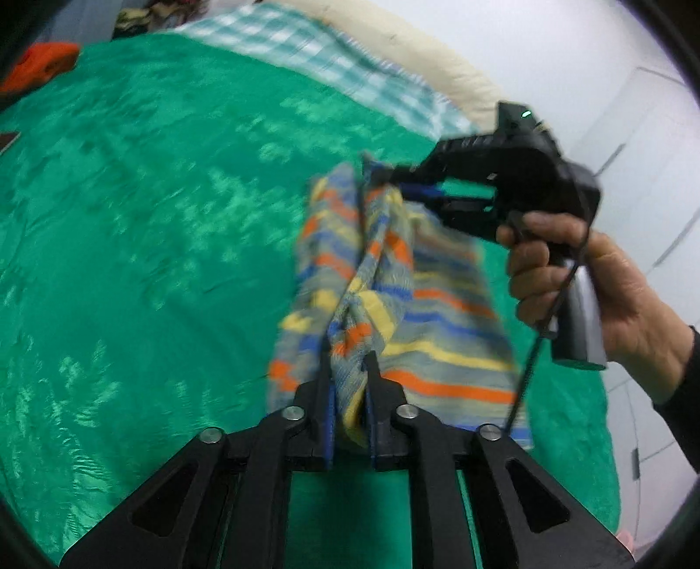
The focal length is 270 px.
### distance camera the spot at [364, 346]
127 millimeters.

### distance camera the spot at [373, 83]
943 millimeters.

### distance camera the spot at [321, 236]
190 millimeters.

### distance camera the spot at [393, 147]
504 millimeters.

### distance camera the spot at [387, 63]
1024 millimeters.

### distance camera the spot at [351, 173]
253 millimeters.

